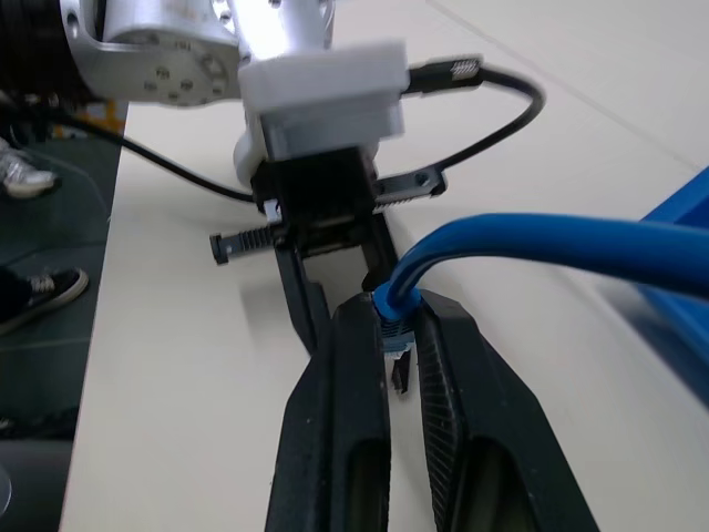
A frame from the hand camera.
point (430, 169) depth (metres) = 0.19
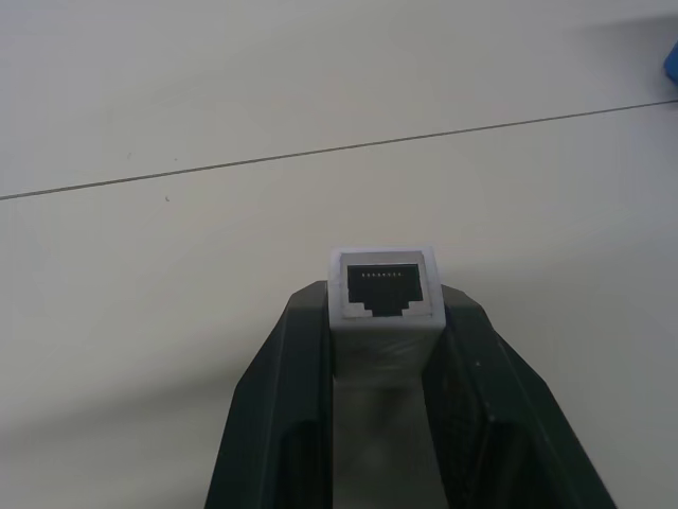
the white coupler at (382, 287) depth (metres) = 0.08
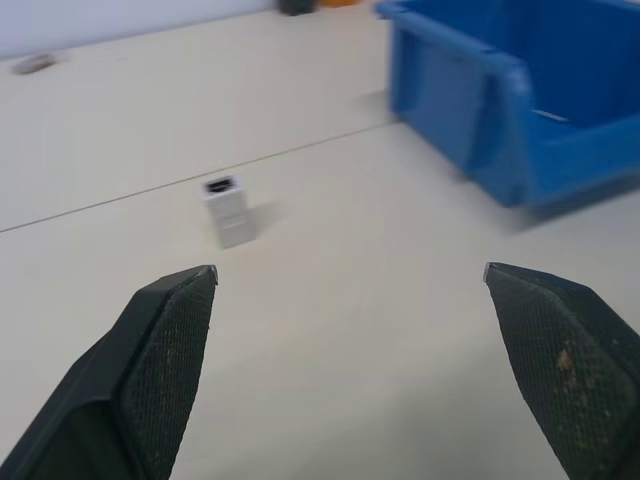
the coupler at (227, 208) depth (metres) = 0.21
